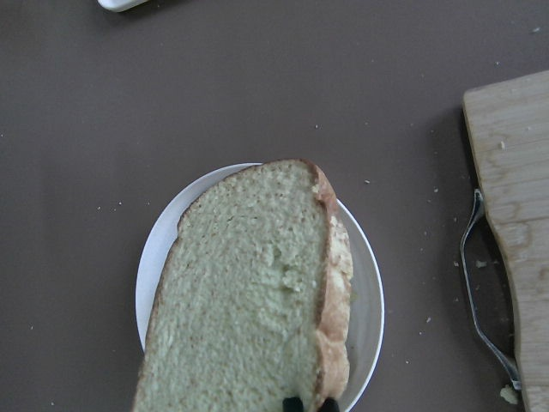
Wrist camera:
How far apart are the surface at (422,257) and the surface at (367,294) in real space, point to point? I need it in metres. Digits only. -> 0.044
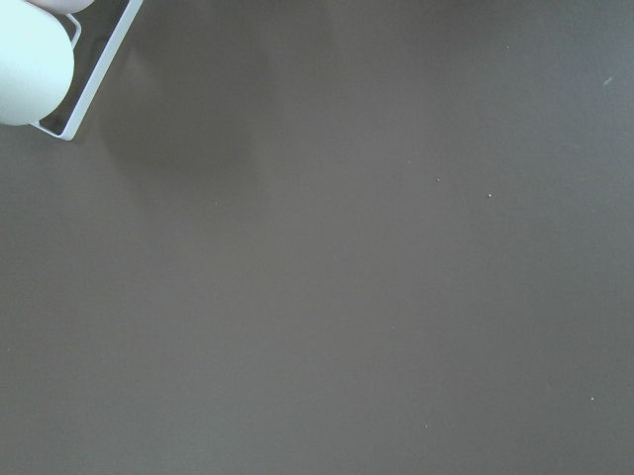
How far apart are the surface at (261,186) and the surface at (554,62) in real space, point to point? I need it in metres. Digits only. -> 0.249
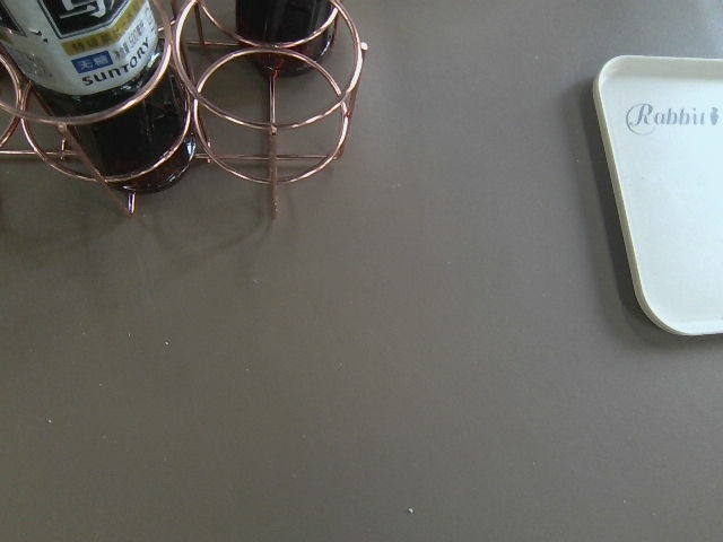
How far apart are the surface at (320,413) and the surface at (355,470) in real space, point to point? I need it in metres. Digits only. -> 0.039
